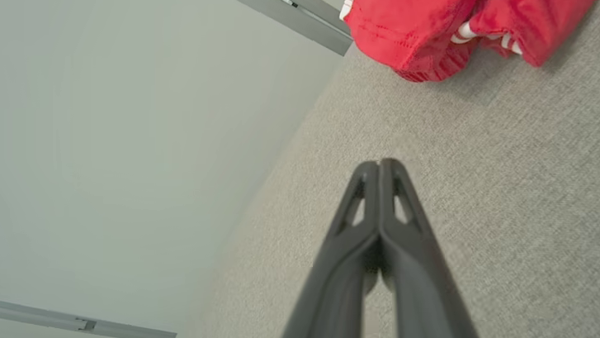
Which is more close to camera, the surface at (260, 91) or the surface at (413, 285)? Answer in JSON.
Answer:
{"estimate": "surface at (413, 285)"}
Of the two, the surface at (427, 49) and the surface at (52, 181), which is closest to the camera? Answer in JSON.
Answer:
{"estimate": "surface at (427, 49)"}
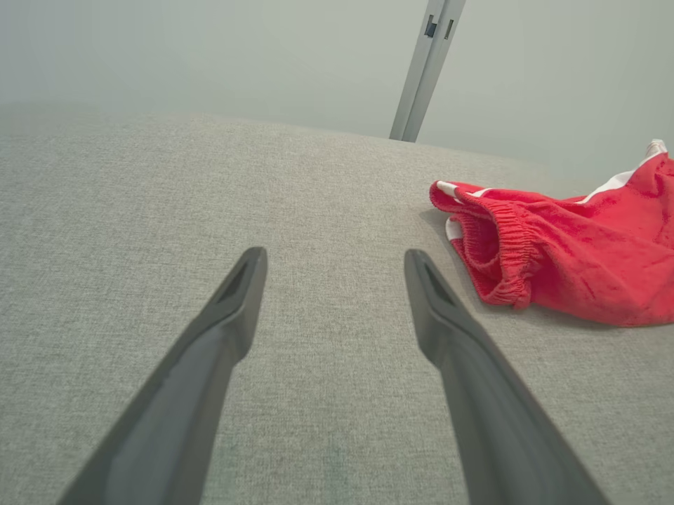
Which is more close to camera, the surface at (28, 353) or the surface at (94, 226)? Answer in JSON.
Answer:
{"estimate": "surface at (28, 353)"}
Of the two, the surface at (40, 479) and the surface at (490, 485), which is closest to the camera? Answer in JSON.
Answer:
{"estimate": "surface at (490, 485)"}
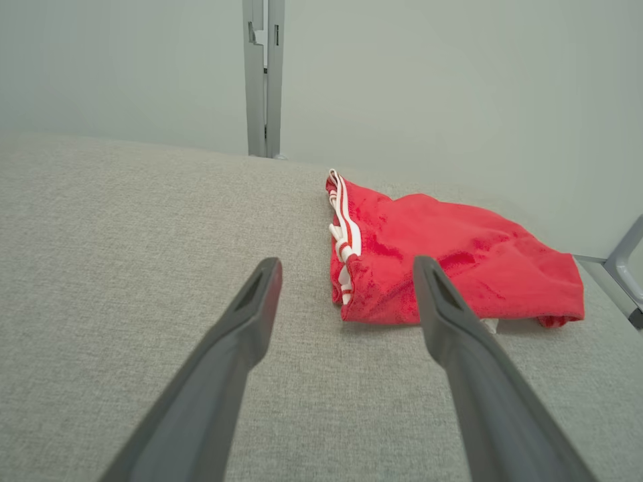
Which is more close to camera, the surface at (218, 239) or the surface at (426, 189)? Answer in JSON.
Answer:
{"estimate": "surface at (218, 239)"}
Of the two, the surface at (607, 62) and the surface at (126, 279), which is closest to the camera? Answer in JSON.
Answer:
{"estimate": "surface at (126, 279)"}
